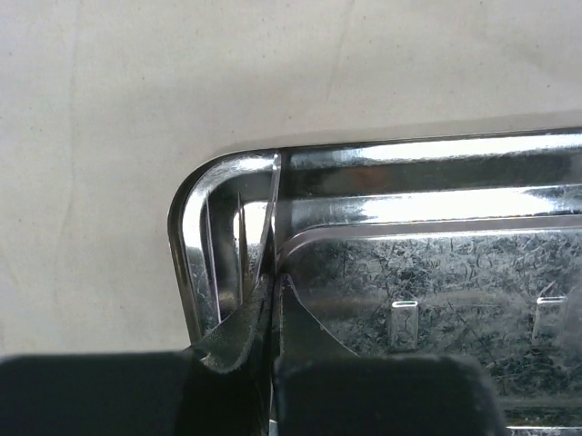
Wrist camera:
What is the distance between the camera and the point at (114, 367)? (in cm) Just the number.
3.3

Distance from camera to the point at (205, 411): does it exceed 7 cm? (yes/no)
No.

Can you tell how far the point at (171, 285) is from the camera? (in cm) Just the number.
15.7

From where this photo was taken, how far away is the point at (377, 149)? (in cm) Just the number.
12.7

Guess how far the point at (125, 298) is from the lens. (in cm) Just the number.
16.2

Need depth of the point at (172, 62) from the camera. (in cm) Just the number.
12.6

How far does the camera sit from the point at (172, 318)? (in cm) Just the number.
16.4

